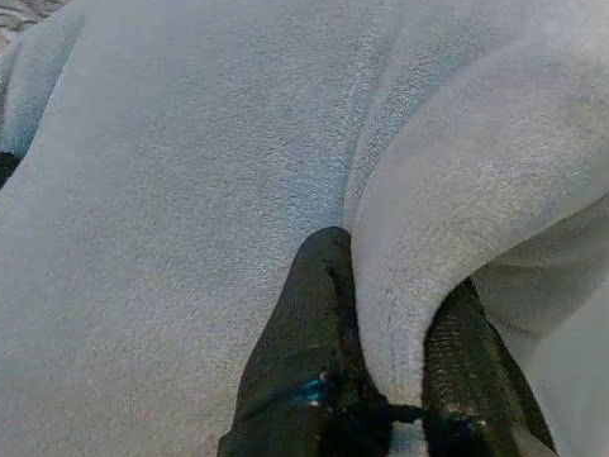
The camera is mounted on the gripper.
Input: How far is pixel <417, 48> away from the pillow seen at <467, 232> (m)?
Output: 0.050m.
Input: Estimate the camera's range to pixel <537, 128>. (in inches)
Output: 2.9in.
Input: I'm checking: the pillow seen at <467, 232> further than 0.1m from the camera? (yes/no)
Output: No.
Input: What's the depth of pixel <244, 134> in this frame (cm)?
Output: 11.2cm.
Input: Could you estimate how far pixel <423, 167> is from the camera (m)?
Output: 0.075m.
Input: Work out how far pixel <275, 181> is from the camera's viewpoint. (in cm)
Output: 10.7cm.
